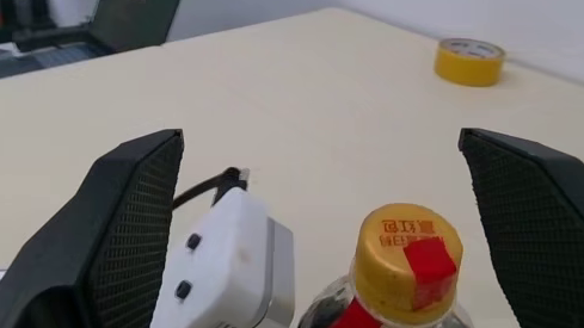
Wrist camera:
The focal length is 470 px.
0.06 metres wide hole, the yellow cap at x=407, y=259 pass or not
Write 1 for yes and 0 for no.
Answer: 1
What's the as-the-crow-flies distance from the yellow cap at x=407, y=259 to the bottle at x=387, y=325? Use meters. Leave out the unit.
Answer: 0.024
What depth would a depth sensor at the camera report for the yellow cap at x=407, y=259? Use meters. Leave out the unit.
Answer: 0.128
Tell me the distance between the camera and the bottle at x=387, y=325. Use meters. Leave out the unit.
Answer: 0.136
